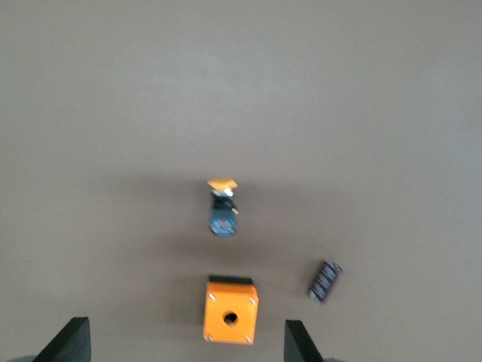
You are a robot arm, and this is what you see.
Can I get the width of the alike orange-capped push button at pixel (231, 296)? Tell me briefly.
My estimate is 0.074 metres.
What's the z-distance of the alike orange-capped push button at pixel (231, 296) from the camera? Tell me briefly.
Its depth is about 0.474 metres.
